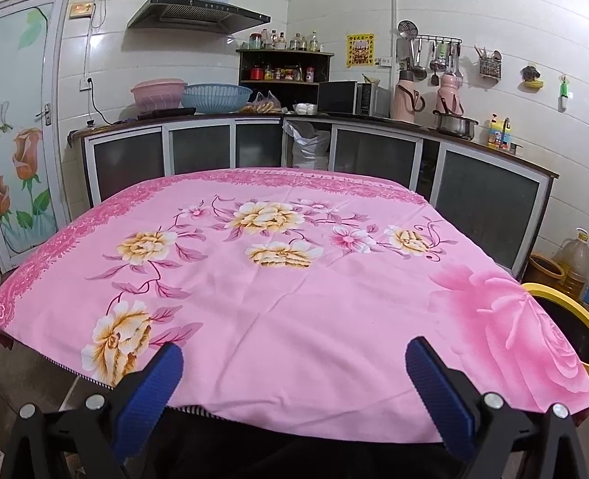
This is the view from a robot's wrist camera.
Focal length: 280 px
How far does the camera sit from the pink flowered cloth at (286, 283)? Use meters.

~0.302 m

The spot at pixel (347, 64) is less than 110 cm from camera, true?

no

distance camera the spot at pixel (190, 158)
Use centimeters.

~153.6 cm

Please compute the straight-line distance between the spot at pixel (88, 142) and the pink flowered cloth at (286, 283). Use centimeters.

~134.5 cm

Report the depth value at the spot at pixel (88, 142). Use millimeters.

~1025 mm

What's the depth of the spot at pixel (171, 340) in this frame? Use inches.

~8.1 in

